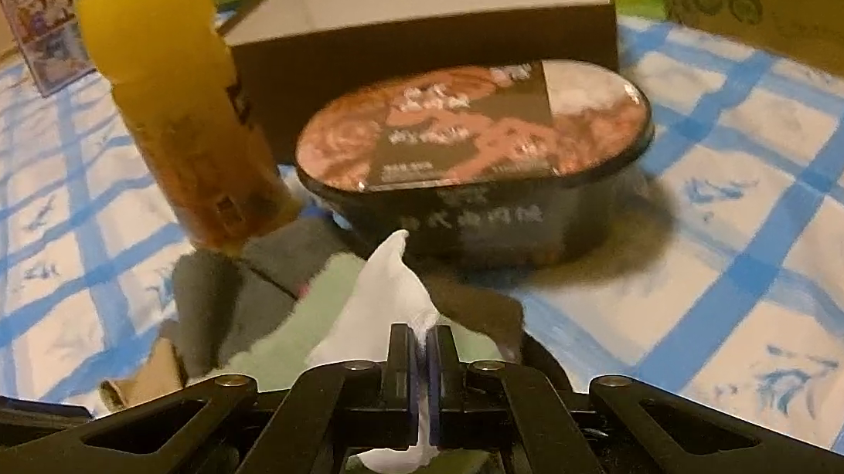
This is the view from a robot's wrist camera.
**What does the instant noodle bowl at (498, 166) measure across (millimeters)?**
roughly 185 mm

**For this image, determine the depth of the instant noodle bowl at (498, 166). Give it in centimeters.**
roughly 28.9 cm

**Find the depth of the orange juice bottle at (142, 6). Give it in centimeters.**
roughly 29.9 cm

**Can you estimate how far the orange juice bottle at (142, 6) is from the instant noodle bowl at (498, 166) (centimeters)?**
roughly 22.5 cm

